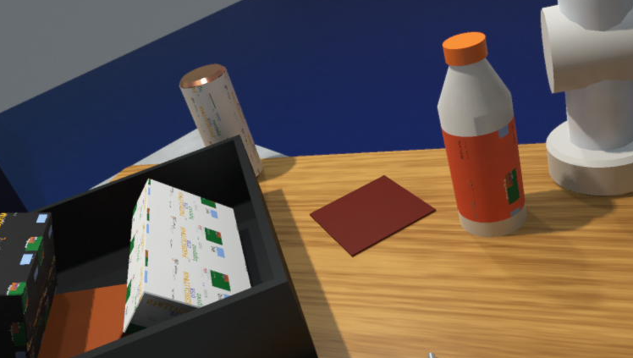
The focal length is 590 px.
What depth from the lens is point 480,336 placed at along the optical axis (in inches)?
15.54

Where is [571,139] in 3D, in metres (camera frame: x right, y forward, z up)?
(0.214, 0.492, 0.033)

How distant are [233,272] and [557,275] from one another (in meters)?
0.24

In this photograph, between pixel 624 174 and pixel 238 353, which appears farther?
pixel 624 174

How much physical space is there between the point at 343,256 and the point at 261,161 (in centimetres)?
23.8

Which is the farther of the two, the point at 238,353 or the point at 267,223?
the point at 267,223

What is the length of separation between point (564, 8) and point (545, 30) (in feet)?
0.09

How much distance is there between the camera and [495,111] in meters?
0.42

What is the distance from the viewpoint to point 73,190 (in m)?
2.74

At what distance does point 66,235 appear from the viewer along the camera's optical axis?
60.1 centimetres

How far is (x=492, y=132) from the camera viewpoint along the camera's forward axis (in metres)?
0.43

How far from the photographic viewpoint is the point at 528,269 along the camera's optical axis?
434mm

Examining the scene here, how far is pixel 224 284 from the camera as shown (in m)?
0.45

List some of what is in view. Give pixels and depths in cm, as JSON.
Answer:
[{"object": "bottle", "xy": [481, 140], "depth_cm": 43.1}, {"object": "can", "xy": [217, 109], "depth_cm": 61.9}, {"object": "tile", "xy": [371, 214], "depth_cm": 54.6}, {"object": "box", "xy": [179, 256], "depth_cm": 44.8}]

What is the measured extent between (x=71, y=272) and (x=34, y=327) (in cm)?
16.2

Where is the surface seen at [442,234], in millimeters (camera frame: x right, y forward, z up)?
(106, 496, -47)

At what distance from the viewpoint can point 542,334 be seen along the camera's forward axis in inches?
15.05
